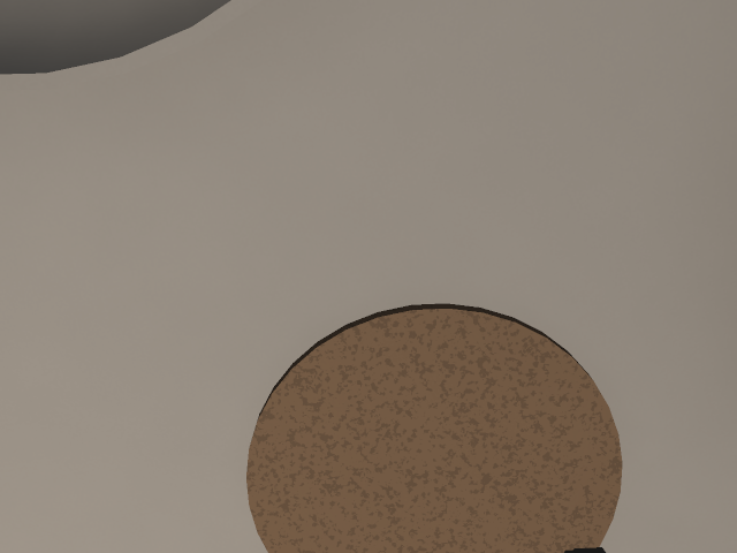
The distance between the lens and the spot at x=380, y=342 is 18.9 centimeters.
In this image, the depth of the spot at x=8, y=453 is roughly 20.1 centimeters.
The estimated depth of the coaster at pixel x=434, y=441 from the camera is 19.8 centimeters.
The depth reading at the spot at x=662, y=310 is 19.2 centimeters.
